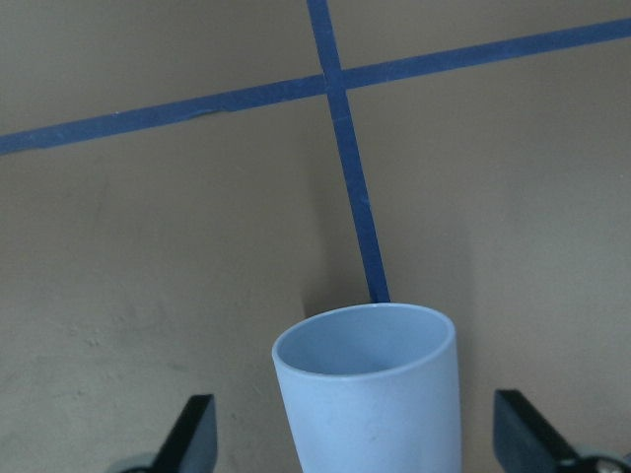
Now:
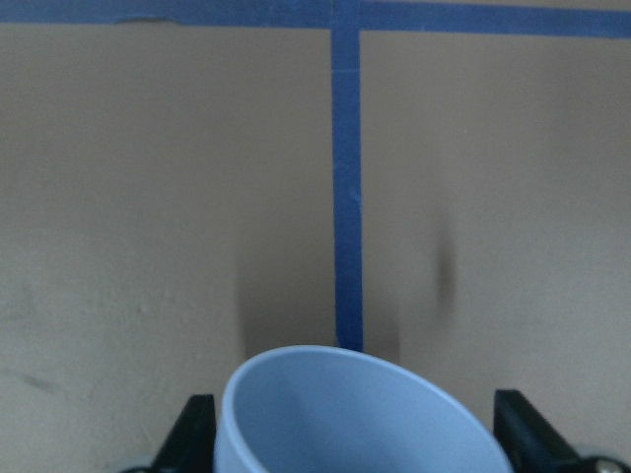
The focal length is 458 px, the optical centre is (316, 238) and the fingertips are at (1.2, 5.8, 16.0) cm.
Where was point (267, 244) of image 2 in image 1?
[311, 244]
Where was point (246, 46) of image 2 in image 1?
[274, 117]
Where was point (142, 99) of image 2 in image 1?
[213, 165]
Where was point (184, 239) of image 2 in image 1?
[257, 252]
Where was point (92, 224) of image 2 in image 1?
[194, 254]
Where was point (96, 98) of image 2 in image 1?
[183, 171]
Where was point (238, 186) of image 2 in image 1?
[284, 210]
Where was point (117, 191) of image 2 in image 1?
[207, 229]
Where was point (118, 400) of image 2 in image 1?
[233, 369]
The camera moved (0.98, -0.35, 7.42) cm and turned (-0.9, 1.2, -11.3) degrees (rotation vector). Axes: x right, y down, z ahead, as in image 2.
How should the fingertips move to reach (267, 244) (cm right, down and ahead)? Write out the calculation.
Match in image 1: (311, 244)
Lens distortion: small
Corrected for the turn = (311, 244) rotated by (0.9, -1.2, 11.3) degrees = (301, 235)
Disparity in x = 301 - 267 = 34 px
Pixels from centre = 301 - 316 = -15 px
Depth = (focal length * move right - pixels from centre * move ahead) / disparity = (458 * 0.98 - (-15) * 7.42) / 34 = (448.84 - (-111.3)) / 34 = 560.14 / 34 = 16.5 cm
Right of the camera = (x - centre x) * depth / focal length = (267 - 316) * 16.5 / 458 = -1.8 cm
Down from the camera = (y - centre y) * depth / focal length = (244 - 238) * 16.5 / 458 = 0.2 cm
Offset = (right, down, depth) - fingertips = (-1.8, 0.2, 16.5) - (1.2, 5.8, 16.0) = (-3.0, -5.6, 0.5) cm
Is that point where the fingertips would close? no
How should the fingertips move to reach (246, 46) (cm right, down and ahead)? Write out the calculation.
Match in image 1: (274, 117)
Lens distortion: small
Corrected for the turn = (274, 117) rotated by (0.9, -1.2, 11.3) degrees = (290, 102)
Disparity in y = 102 - 46 = 56 px
Pixels from centre = 102 - 238 = -136 px
Depth = (focal length * move down - pixels from centre * move ahead) / disparity = (458 * (-0.35) - (-136) * 7.42) / 56 = (-160.3 - (-1009.12)) / 56 = 848.82 / 56 = 15.2 cm
Right of the camera = (x - centre x) * depth / focal length = (246 - 316) * 15.2 / 458 = -2.3 cm
Down from the camera = (y - centre y) * depth / focal length = (46 - 238) * 15.2 / 458 = -6.4 cm
Offset = (right, down, depth) - fingertips = (-2.3, -6.4, 15.2) - (1.2, 5.8, 16.0) = (-3.5, -12.2, -0.8) cm
Is that point where the fingertips would close? no
